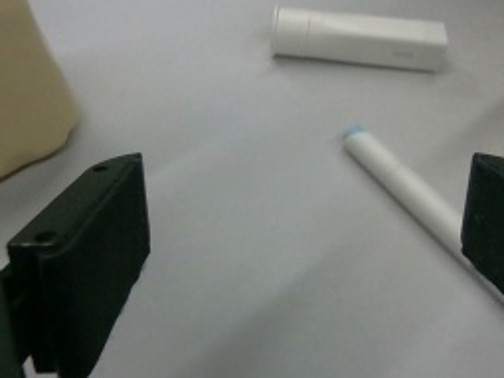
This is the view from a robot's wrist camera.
Question: What would you say the width of the smooth white plastic tube at pixel (338, 36) is, in m?
Answer: 0.023 m

Question: Tell me how far into the scene the smooth white plastic tube at pixel (338, 36) sits, measured from the camera. Measure in m.
Answer: 0.218 m

Question: Tell me how long the smooth white plastic tube at pixel (338, 36) is, end to end. Measure in m.
Answer: 0.087 m

